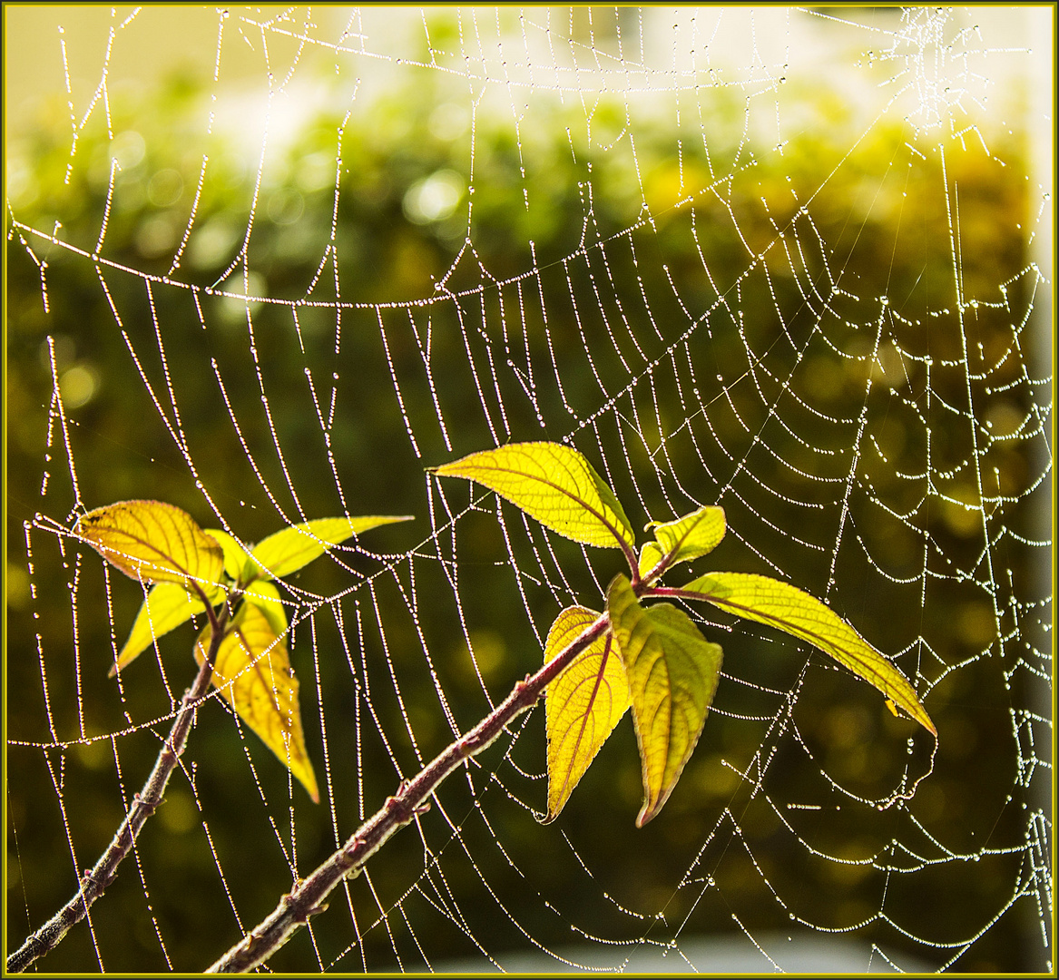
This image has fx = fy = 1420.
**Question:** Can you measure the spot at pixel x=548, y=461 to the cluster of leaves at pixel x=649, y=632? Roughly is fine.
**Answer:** about 5 centimeters

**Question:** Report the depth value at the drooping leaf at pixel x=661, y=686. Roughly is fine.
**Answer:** about 35 centimeters

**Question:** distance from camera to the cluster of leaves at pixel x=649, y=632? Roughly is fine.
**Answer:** about 36 centimeters

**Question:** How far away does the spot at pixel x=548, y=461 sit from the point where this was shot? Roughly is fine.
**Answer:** about 38 centimeters

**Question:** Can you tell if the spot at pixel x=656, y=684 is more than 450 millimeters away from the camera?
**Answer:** nope

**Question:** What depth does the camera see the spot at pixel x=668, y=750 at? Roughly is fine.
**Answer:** about 34 centimeters

